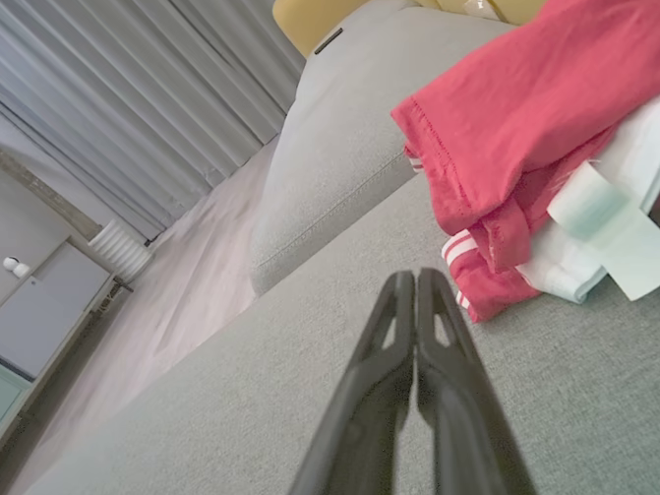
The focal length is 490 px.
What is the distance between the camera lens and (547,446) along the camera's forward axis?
164 millimetres

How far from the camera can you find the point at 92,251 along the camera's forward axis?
126.80 inches

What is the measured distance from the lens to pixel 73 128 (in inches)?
154.61

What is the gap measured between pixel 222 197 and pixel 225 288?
1620 mm

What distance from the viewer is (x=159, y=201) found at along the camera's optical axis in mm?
4194

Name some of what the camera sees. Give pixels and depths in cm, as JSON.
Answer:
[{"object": "soft red cloth garment", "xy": [616, 49], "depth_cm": 18.7}]

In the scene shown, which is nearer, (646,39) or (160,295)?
(646,39)

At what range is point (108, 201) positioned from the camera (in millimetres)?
4199

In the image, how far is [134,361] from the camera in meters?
2.113

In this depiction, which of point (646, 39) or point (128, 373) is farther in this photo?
point (128, 373)

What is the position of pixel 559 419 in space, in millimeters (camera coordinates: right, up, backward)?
(84, -64, -167)

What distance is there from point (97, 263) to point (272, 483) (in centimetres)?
323.6

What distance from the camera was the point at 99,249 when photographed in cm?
339.2

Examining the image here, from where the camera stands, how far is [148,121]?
12.760 ft

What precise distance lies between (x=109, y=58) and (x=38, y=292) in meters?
1.835

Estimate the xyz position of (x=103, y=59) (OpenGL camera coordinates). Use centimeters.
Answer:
(-157.6, 132.8, -368.6)

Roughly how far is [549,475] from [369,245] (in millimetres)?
238

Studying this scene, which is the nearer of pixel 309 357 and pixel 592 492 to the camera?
pixel 592 492
